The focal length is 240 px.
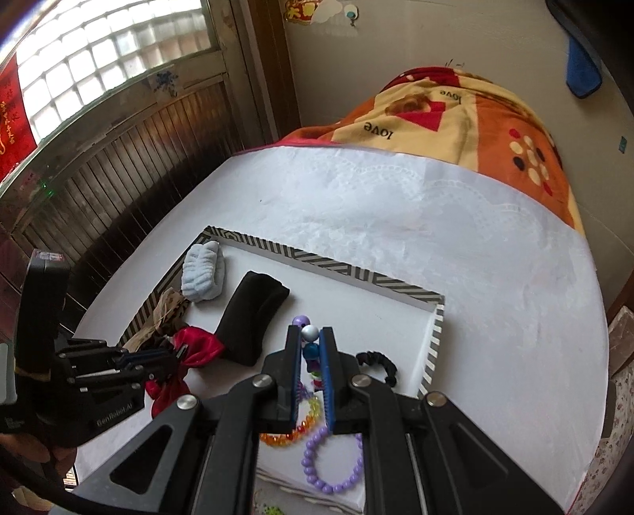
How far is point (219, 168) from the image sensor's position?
19.54 inches

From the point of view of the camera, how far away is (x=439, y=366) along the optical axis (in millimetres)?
214

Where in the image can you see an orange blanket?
[456,114]

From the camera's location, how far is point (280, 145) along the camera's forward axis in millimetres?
426

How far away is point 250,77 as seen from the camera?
0.53 metres

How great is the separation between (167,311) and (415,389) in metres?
0.29

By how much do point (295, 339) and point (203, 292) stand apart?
0.20 m

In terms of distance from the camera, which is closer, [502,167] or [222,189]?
[502,167]

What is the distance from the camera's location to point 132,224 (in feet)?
1.49

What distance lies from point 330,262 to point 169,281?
0.710 feet

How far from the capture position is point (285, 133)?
0.72 metres

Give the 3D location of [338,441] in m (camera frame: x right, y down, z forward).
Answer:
(0.031, 0.158, 0.184)

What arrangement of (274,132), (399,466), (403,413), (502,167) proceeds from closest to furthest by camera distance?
1. (399,466)
2. (403,413)
3. (502,167)
4. (274,132)

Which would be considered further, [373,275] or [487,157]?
[487,157]

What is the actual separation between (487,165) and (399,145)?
15.4 cm

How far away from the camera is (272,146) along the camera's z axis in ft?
1.43

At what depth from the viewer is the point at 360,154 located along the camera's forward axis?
0.36m

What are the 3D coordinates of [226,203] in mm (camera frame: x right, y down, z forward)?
(-149, -125, 423)
